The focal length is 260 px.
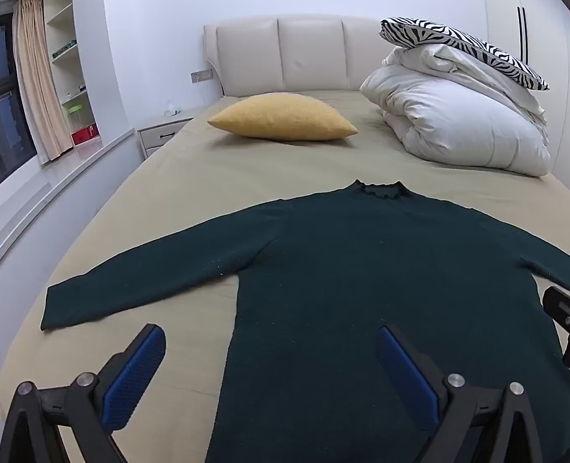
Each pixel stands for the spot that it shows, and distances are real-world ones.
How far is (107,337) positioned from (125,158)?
170.9 centimetres

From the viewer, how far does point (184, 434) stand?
0.169 meters

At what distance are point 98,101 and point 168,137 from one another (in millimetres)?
727

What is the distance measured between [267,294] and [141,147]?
1.955 metres

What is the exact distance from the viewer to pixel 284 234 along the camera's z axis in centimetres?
38.7

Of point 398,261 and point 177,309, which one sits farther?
point 398,261

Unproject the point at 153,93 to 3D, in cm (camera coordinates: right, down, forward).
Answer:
(-108.0, -119.5, 172.5)

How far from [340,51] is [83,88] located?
6.651ft

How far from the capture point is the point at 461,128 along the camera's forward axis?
1.729ft

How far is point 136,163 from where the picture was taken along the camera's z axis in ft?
5.495

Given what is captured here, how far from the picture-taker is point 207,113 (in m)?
1.262

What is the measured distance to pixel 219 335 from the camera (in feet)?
0.859

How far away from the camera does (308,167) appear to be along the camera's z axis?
592 mm

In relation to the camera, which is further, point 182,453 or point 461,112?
point 461,112

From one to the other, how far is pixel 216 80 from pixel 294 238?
1882 millimetres

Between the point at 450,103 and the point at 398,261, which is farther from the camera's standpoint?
the point at 450,103

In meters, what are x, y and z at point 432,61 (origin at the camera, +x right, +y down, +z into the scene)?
(0.427, -0.495, 0.522)

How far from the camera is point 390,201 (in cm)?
46.0

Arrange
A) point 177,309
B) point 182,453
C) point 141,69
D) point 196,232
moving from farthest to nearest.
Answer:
point 141,69 → point 196,232 → point 177,309 → point 182,453

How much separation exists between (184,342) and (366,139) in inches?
30.67

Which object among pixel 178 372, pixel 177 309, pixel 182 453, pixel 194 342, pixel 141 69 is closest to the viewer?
pixel 182 453

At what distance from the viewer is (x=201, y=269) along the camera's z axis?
1.081ft

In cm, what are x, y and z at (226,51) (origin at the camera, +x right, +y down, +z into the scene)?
(-39.1, -130.7, 148.4)
